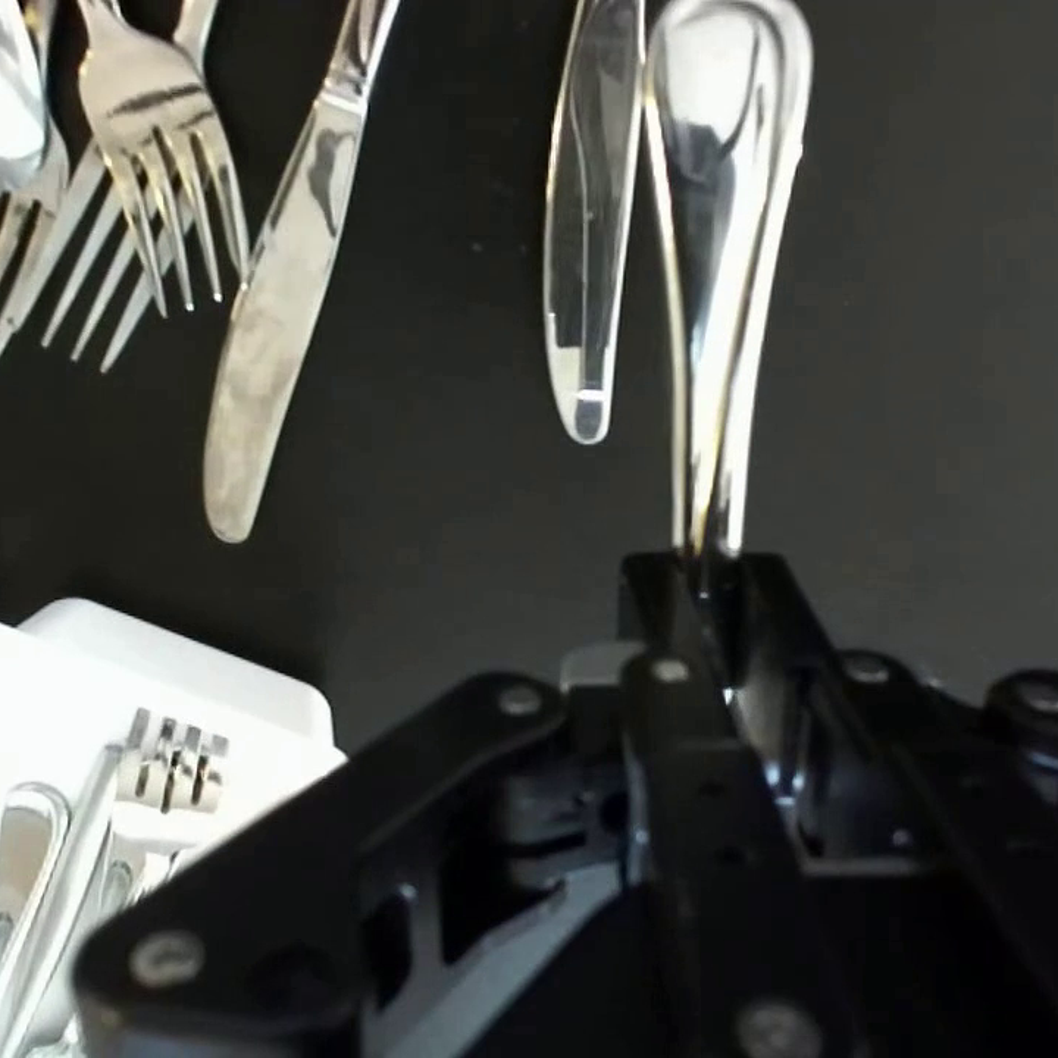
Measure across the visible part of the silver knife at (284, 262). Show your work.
Actual size ≈ 1.7 cm
Edges: (254, 252), (328, 276)
Apparent size = √((328 − 254)² + (276 − 252)²) = 78 px
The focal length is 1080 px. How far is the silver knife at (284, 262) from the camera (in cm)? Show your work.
Depth = focal length × actual size / apparent size = 1080 × 1.7 / 78 = 23.5 cm
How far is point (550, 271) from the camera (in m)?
0.248
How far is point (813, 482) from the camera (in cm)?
27.1
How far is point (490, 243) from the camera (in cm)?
24.5
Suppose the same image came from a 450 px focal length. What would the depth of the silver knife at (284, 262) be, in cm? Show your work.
Depth = focal length × actual size / apparent size = 450 × 1.7 / 78 = 9.8 cm
